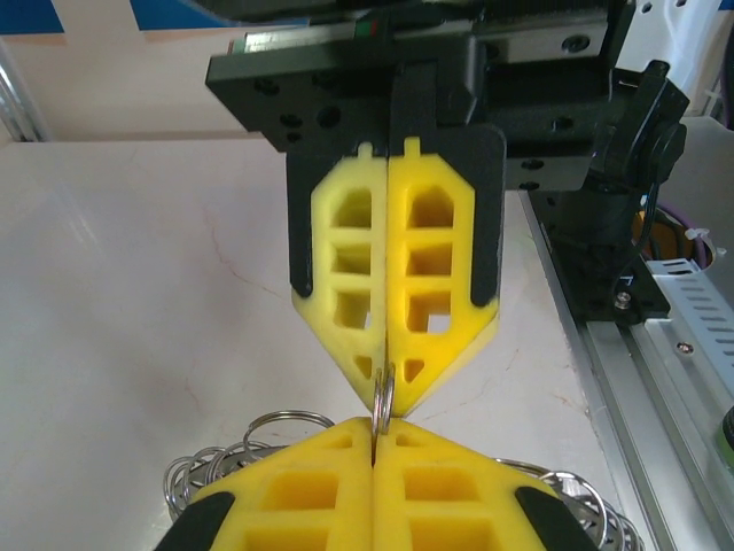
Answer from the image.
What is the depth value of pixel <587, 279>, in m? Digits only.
0.357

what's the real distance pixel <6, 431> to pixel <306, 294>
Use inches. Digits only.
11.6

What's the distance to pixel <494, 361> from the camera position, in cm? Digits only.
31.0

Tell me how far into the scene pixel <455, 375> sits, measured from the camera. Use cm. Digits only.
30.2

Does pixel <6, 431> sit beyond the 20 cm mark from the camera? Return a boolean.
true

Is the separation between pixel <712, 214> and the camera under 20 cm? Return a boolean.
false

